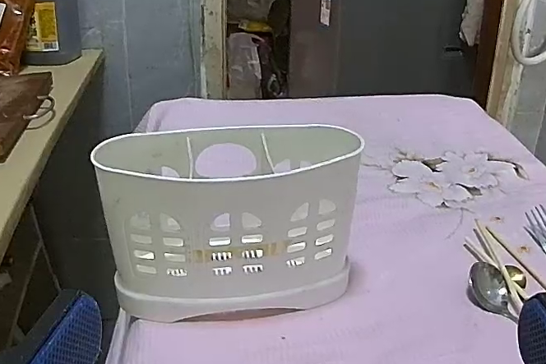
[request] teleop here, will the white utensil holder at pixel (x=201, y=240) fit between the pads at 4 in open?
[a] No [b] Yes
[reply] [a] No
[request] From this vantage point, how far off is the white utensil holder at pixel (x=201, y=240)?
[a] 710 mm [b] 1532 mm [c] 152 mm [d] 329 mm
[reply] [d] 329 mm
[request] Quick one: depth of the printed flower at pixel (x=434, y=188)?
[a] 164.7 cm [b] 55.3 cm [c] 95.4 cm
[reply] [b] 55.3 cm
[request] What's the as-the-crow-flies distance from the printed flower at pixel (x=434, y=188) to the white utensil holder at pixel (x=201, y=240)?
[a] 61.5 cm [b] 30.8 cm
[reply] [b] 30.8 cm
